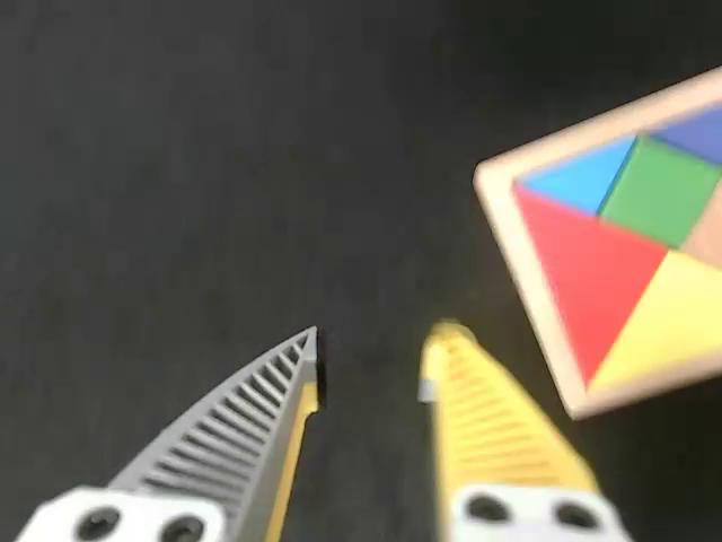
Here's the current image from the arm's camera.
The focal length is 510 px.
What distance separates the spot at <169, 368> from the camera?
Answer:
253 mm
Find the distance between the spot at <318, 420> and the camera.
Answer:
252 mm
Depth-wise, the spot at <262, 393> or the spot at <405, 278>: which comes first?
Answer:
The spot at <262, 393>
I'd like the distance from the camera to the spot at <77, 86>.
Answer:
224 mm
Of the two, the spot at <458, 119> and the spot at <468, 375>, which is closest to the camera?
Answer:
The spot at <468, 375>
Report the point-to-point distance between the spot at <405, 278> and the spot at <169, 368>.
Answer:
124 mm
